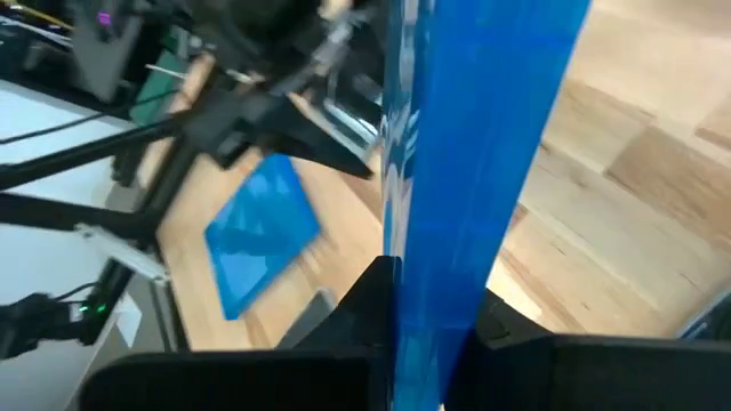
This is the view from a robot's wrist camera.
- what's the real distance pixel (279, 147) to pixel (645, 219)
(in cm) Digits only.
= 23
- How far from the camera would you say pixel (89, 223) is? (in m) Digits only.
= 0.55
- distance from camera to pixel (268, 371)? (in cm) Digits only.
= 3
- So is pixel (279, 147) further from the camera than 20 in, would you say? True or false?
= False.
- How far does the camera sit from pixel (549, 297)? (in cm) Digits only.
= 23
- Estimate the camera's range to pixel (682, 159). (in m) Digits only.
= 0.20
